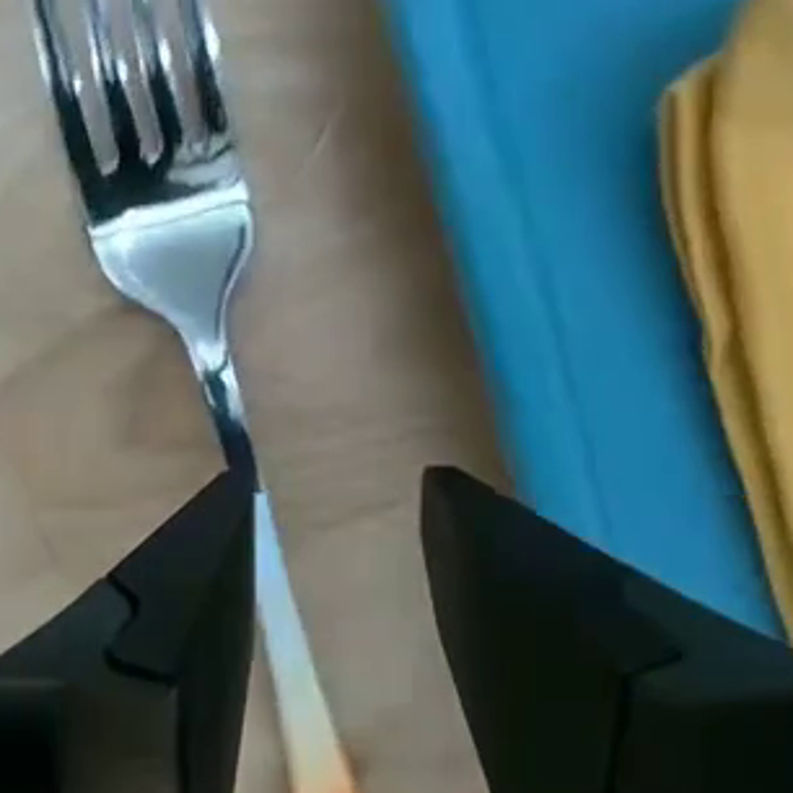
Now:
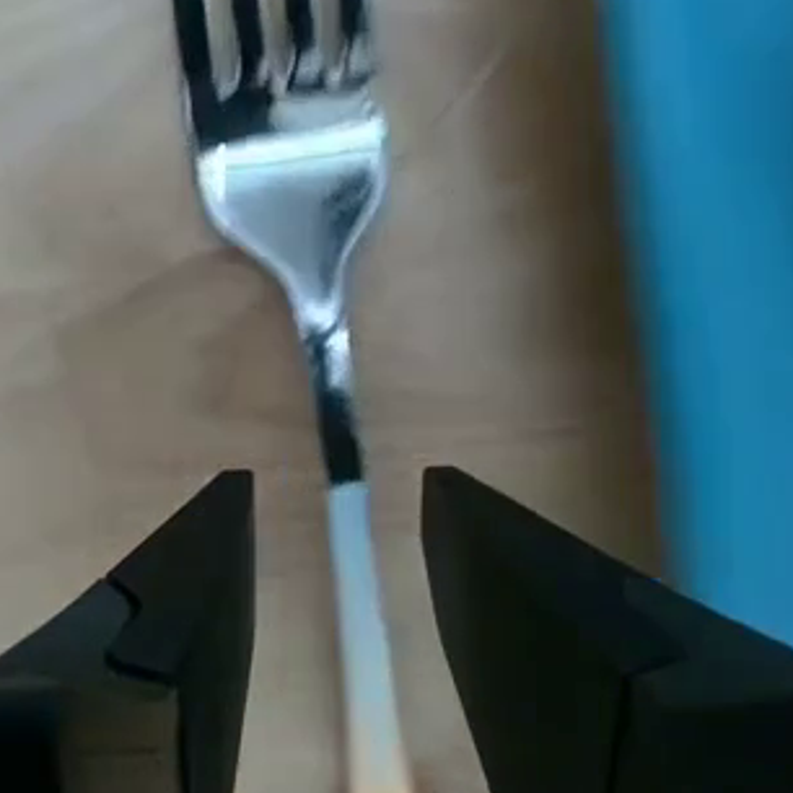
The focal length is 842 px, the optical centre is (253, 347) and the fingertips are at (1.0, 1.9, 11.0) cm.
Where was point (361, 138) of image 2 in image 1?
[229, 196]
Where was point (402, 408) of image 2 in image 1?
[288, 425]
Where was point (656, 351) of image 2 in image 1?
[492, 350]
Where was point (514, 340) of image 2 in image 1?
[376, 356]
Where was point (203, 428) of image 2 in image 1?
[120, 462]
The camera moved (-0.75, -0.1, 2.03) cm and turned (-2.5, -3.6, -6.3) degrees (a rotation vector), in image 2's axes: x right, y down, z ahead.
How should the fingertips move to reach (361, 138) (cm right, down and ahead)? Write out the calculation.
Match in image 1: (229, 196)
Lens distortion: small
Corrected for the turn = (229, 196) rotated by (2.5, 3.6, 6.3) degrees = (301, 159)
Parallax in x = 301 - 361 = -60 px
Pixels from centre = 301 - 253 = 48 px
Depth = (focal length × move right - pixels from centre × move ahead) / parallax = (842 × (-0.75) - 48 × 2.03) / (-60) = (-631.5 - 97.44) / (-60) = -728.94 / (-60) = 12.1 cm
Right of the camera = (x - centre x) × depth / focal length = (361 - 253) × 12.1 / 842 = 1.6 cm
Down from the camera = (y - centre y) × depth / focal length = (138 - 347) × 12.1 / 842 = -3.0 cm
From the fingertips = (right, down, depth) - fingertips = (1.6, -3.0, 12.1) - (1.0, 1.9, 11.0) = (0.6, -4.9, 1.1) cm
Is that point where the fingertips would close? no
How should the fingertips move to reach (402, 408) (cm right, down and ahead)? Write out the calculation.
Match in image 1: (288, 425)
Lens distortion: small
Corrected for the turn = (288, 425) rotated by (2.5, 3.6, 6.3) degrees = (334, 395)
Parallax in x = 334 - 402 = -68 px
Pixels from centre = 334 - 253 = 81 px
Depth = (focal length × move right - pixels from centre × move ahead) / parallax = (842 × (-0.75) - 81 × 2.03) / (-68) = (-631.5 - 164.43) / (-68) = -795.93 / (-68) = 11.7 cm
Right of the camera = (x - centre x) × depth / focal length = (402 - 253) × 11.7 / 842 = 2.1 cm
Down from the camera = (y - centre y) × depth / focal length = (408 - 347) × 11.7 / 842 = 0.8 cm
From the fingertips = (right, down, depth) - fingertips = (2.1, 0.8, 11.7) - (1.0, 1.9, 11.0) = (1.1, -1.1, 0.7) cm
Is that point where the fingertips would close? maybe
